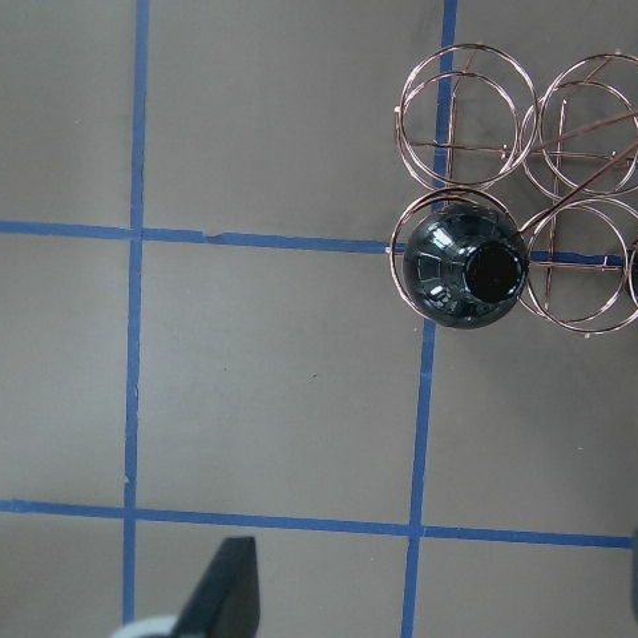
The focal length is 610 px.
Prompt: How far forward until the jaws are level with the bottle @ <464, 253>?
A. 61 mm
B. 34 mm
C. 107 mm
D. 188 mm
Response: C

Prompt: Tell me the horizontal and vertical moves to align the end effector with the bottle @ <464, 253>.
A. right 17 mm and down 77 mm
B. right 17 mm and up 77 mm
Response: B

